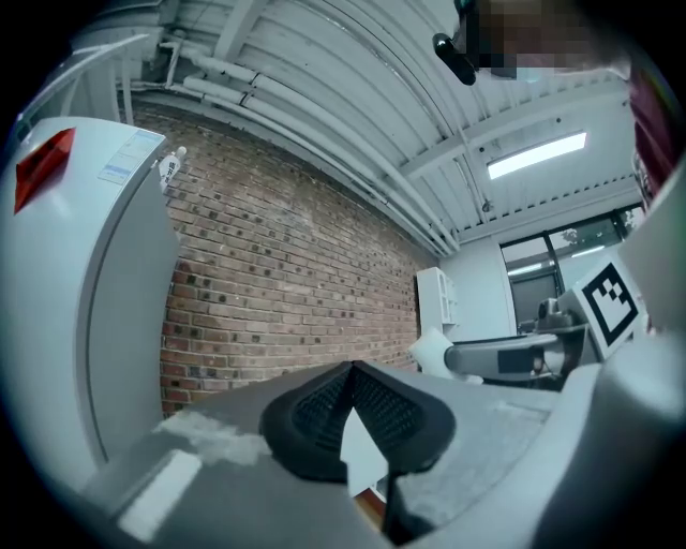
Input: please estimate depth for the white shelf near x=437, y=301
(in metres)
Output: 1.603
